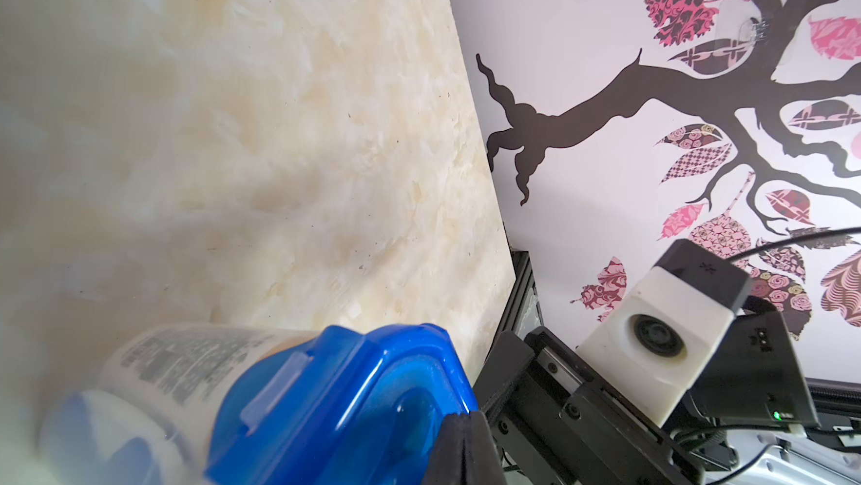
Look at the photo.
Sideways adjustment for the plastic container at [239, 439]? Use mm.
Left: 47 millimetres.
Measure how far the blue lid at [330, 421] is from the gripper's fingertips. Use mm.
Approx. 42 millimetres.
